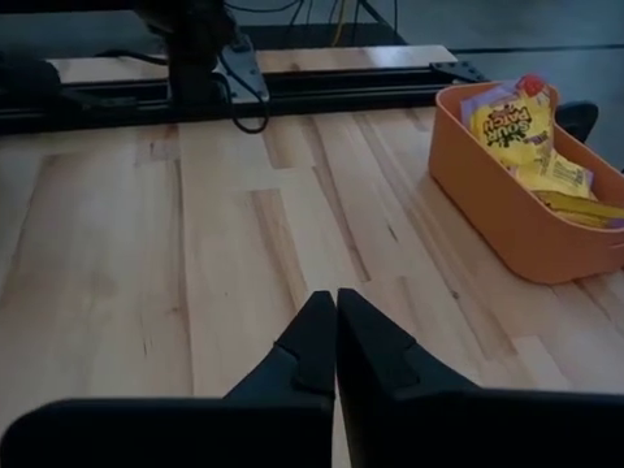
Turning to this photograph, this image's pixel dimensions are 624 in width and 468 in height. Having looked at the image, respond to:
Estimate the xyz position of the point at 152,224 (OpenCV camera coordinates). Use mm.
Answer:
(-142, -9, 366)

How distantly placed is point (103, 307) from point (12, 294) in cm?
7.2

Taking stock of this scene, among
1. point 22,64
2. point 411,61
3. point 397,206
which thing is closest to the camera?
point 22,64

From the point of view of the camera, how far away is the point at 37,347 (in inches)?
10.83

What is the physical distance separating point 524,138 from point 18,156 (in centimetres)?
48.9

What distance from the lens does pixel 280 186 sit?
1.372ft

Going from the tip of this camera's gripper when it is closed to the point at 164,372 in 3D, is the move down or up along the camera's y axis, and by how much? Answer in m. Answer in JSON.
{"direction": "down", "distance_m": 0.073}

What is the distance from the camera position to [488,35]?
3.08 m

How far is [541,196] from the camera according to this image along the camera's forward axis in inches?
13.00

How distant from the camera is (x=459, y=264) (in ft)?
1.21

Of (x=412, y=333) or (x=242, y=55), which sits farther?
(x=242, y=55)

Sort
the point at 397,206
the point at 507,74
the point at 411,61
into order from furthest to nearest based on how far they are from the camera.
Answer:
the point at 507,74 > the point at 411,61 > the point at 397,206

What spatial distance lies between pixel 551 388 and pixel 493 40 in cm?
328.3

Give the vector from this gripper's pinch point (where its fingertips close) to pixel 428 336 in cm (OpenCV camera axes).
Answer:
(8.2, 5.6, 20.7)

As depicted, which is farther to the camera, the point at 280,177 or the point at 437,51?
the point at 437,51

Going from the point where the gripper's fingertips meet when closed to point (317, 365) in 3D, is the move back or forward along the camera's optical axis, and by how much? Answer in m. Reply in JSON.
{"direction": "back", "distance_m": 0.043}

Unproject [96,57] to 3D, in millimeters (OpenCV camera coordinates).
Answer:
(-302, -247, 570)

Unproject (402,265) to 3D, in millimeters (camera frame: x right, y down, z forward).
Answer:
(75, 27, 362)

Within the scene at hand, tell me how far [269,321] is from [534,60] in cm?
317.3

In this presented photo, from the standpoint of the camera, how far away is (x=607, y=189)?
40.5cm

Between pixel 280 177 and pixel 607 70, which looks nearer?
pixel 280 177

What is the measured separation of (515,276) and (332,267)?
6.12 inches

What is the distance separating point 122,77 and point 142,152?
16.8cm

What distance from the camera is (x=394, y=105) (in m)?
0.54

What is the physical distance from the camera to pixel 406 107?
54.8cm

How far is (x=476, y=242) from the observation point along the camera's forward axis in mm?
391

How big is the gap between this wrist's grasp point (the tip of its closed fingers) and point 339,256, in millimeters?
253
